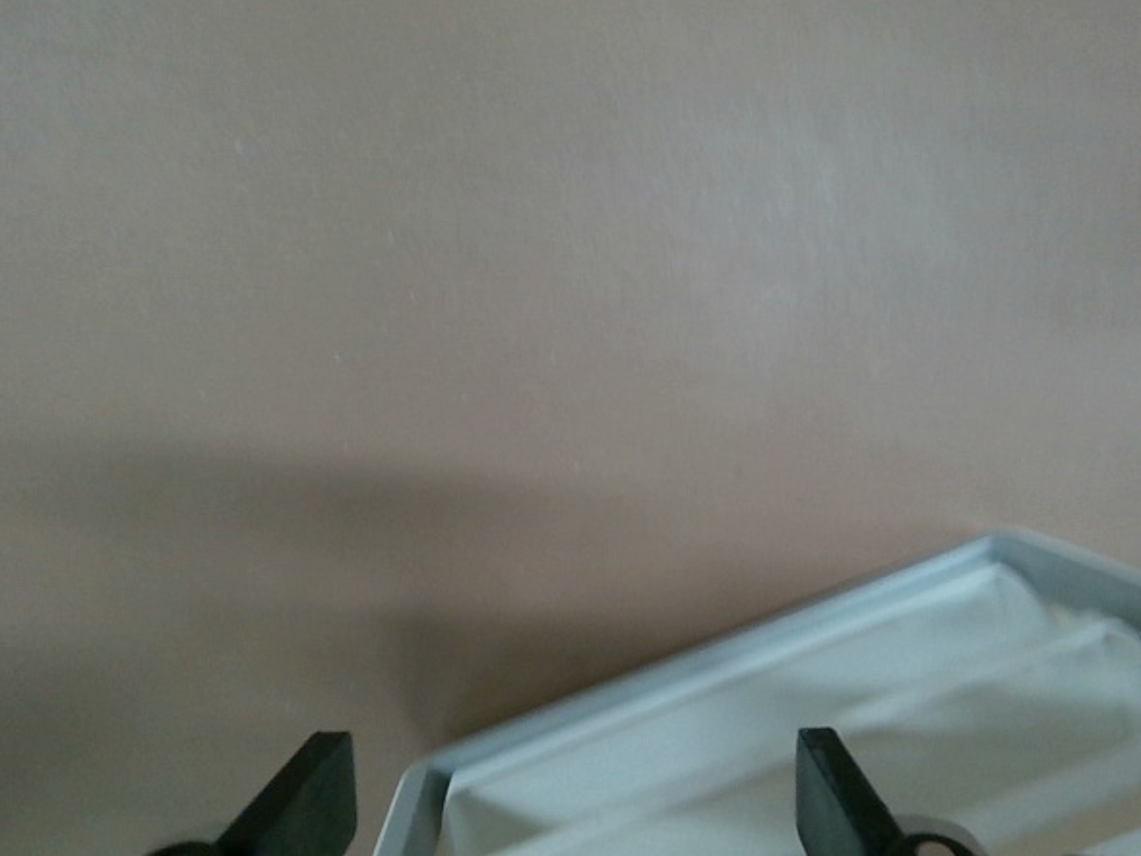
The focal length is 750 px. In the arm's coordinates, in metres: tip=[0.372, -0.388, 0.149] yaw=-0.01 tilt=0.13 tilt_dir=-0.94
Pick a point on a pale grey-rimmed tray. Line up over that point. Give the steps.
Pale grey-rimmed tray: pixel (775, 657)
Spot straight below the gripper: (572, 536)
Error right in the image ≈ 0.084 m
Error up in the image ≈ -0.051 m
Image right, in the arm's axes = (cos(yaw), sin(yaw)) = (cos(-0.01), sin(-0.01)) = (1.000, -0.010)
Image up, in the arm's axes = (-sin(yaw), cos(yaw)) = (0.010, 1.000)
Move = error right × image right + error up × image up = 0.084 × (1.000, -0.010) + (-0.051) × (0.010, 1.000) = (0.083, -0.052) m
New position = tip + move = (0.372, -0.388) + (0.083, -0.052) = (0.455, -0.440) m
Distance to move = √(0.083² + (-0.052)²) = 0.098 m
Lined up to begin with (within 0.02 m)? 0.098 ≥ 0.02, so no
